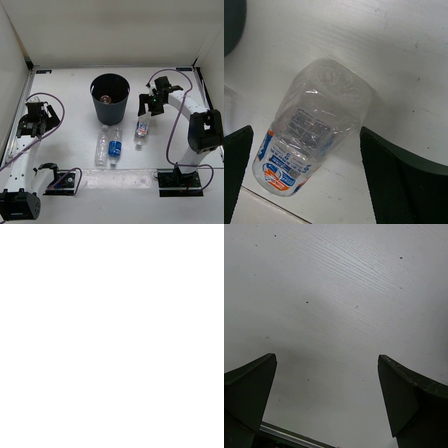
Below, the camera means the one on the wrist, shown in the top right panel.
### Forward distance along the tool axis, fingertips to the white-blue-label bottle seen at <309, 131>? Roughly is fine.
approximately 1cm

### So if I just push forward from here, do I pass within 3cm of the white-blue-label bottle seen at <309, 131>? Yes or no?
yes

